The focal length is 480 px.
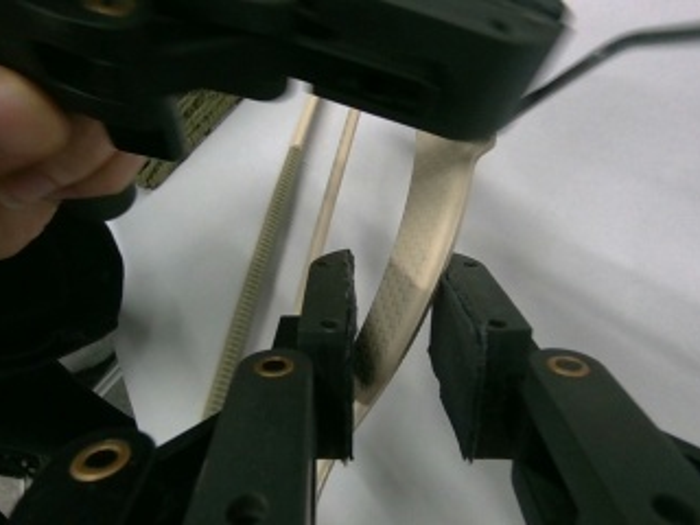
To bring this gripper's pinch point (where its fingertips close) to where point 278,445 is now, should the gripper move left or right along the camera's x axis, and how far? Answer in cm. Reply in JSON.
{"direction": "left", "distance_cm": 1.8}

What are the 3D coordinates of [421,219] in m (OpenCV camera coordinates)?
(0.013, -0.008, 0.088)

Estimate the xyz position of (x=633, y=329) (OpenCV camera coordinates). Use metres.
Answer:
(0.072, 0.017, 0.119)

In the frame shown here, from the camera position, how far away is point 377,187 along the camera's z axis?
195 millimetres

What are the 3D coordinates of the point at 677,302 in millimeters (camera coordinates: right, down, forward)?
(82, 10, 117)

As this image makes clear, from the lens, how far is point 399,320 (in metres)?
0.089

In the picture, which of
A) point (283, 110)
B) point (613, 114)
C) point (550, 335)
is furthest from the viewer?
point (283, 110)

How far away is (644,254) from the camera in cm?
12.7

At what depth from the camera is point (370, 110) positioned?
0.086m

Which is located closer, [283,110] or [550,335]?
[550,335]

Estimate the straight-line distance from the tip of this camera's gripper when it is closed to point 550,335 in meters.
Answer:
0.048

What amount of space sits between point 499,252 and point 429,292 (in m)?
0.071

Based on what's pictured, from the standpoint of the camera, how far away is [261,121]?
0.277m

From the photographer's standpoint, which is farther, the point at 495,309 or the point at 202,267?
the point at 202,267

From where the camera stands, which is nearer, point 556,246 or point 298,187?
point 556,246

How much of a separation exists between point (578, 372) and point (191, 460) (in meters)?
0.055

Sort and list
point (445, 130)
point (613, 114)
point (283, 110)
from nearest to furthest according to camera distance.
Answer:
point (445, 130) → point (613, 114) → point (283, 110)

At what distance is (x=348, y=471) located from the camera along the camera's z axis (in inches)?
5.44

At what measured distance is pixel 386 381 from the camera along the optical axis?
92 mm

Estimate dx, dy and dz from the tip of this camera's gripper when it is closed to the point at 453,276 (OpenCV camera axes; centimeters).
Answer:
(1.0, -0.4, -2.1)

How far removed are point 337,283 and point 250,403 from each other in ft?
0.112

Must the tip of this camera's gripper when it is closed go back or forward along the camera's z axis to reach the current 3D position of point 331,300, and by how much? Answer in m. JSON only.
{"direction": "back", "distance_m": 0.029}

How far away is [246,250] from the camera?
0.221 metres

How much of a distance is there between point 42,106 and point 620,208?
0.468ft

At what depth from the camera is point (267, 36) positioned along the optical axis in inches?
2.96

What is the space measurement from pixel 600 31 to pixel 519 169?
0.068 metres
